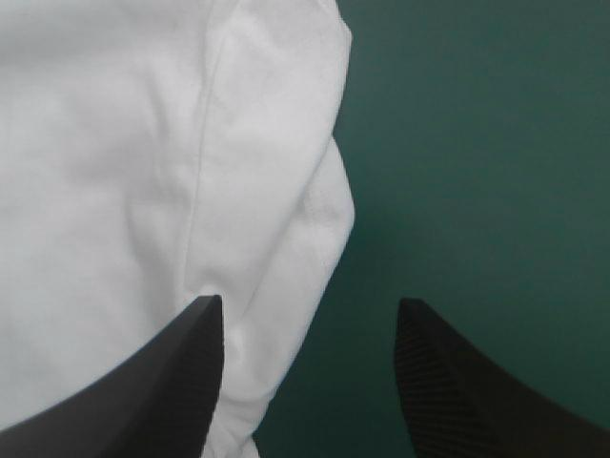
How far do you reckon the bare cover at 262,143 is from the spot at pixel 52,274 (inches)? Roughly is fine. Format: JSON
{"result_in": 5}

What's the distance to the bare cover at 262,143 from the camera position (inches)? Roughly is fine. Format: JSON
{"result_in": 8}

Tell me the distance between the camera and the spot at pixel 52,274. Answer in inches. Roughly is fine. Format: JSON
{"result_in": 9}

